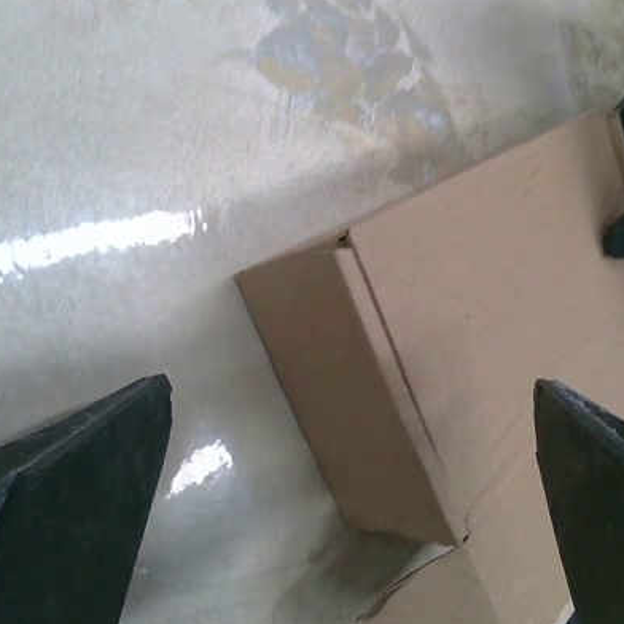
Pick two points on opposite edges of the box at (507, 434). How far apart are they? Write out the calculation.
Physical size ≈ 13.8 cm
Endpoints: (424, 192), (566, 603)
Apparent size = sqrt((566 - 424)^2 + (603 - 192)^2) = 435 px
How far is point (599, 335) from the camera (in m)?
0.24
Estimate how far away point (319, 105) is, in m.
0.23
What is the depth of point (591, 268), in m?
0.25
